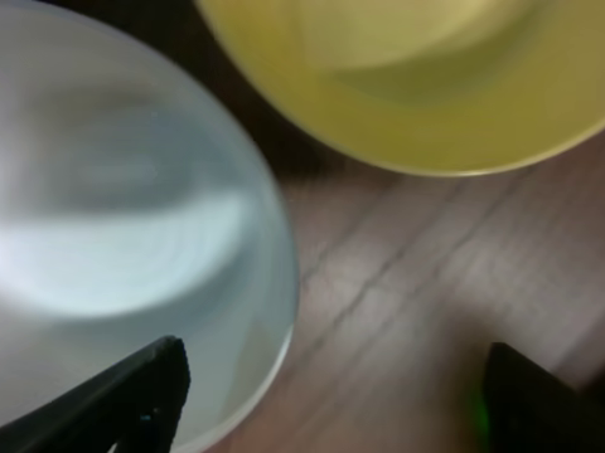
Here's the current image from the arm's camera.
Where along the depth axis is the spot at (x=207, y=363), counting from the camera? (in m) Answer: 0.149
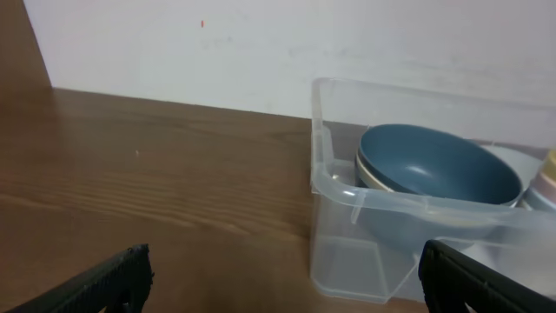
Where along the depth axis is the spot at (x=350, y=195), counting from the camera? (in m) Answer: 0.188
